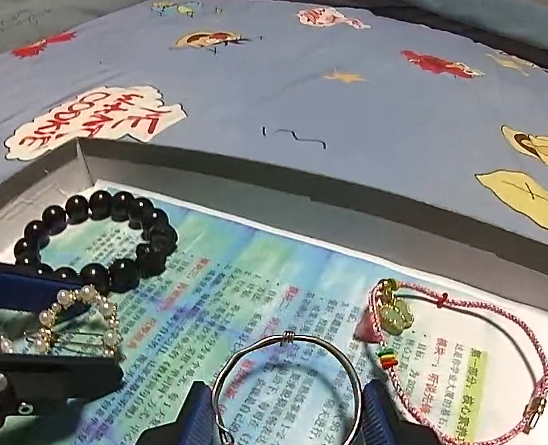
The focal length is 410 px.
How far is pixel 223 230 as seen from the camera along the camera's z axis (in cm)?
20.5

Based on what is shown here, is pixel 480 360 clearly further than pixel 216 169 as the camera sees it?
No

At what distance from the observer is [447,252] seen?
170 mm

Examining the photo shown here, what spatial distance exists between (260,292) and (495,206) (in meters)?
0.165

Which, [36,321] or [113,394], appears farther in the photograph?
[36,321]

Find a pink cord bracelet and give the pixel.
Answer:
(535,349)

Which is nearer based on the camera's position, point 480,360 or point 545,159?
point 480,360

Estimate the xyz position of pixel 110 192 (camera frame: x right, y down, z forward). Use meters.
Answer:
(-0.099, -0.021, 0.236)

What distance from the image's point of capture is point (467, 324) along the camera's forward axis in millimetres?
154

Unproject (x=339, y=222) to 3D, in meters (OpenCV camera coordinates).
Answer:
(0.030, 0.000, 0.188)

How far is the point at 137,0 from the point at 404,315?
1024 millimetres

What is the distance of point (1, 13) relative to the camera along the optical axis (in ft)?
1.992

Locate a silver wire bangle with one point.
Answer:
(285, 346)

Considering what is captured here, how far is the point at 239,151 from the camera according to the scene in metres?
0.276

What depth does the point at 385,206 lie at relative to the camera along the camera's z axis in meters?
0.176

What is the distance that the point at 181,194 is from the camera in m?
0.221

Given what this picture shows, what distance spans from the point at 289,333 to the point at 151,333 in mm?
56

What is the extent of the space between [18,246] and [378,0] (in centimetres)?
96.9

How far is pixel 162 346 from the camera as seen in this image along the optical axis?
0.148 m
